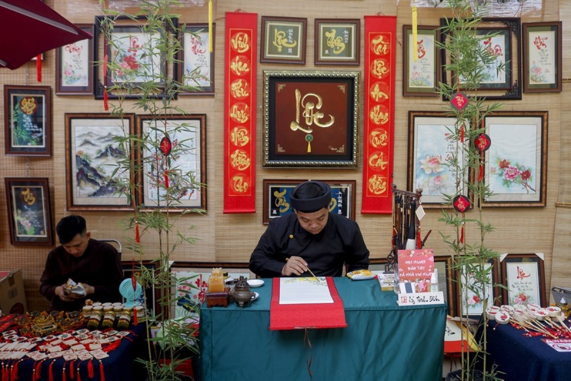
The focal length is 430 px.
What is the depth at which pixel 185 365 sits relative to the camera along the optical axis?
3146mm

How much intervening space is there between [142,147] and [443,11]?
337 cm

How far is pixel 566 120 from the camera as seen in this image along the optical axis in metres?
4.36

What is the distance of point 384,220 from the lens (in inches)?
174

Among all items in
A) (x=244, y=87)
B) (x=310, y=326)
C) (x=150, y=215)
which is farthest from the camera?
(x=244, y=87)

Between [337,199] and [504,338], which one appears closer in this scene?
[504,338]

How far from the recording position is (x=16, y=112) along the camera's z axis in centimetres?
429

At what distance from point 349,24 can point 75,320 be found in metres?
3.53

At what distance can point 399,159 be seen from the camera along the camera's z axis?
14.4 feet

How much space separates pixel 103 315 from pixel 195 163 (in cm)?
188

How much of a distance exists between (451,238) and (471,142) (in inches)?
83.8

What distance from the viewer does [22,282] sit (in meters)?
4.34

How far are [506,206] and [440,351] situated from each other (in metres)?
2.57

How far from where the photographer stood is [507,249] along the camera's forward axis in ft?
14.6

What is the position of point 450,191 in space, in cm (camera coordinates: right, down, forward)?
(169, 1, 438)

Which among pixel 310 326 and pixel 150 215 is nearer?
pixel 310 326

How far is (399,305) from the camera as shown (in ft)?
7.64

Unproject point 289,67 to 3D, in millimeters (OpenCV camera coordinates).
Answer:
(36, -1235, 4301)

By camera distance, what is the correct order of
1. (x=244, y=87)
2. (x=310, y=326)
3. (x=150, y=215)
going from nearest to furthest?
(x=310, y=326)
(x=150, y=215)
(x=244, y=87)

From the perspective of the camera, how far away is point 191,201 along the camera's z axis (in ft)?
14.3

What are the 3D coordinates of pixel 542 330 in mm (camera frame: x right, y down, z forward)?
(1560, 850, 2598)

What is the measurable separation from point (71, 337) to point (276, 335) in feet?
4.19

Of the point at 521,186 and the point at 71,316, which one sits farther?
the point at 521,186
